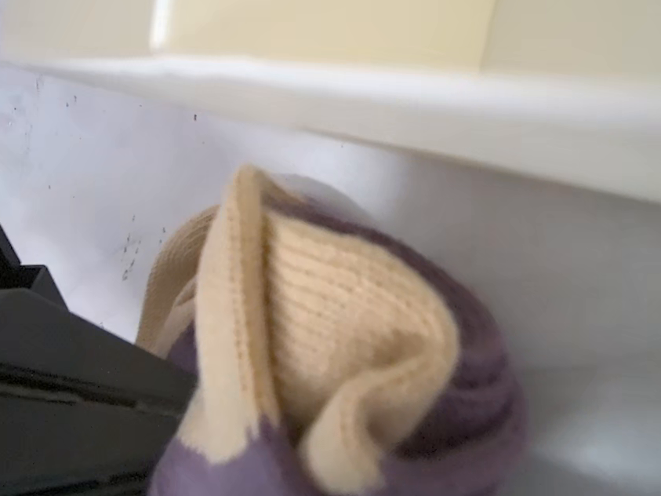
### i need the depth for point (46, 176)
Use mm.
Its depth is about 320 millimetres.

### I want to know how far point (546, 319) is from the camera. Use mm.
93 millimetres.

### does point (8, 311) sit further than 57 millimetres away from the lens
yep

### Work out whether point (584, 389) or point (53, 148) is the more distant one.
Looks like point (53, 148).

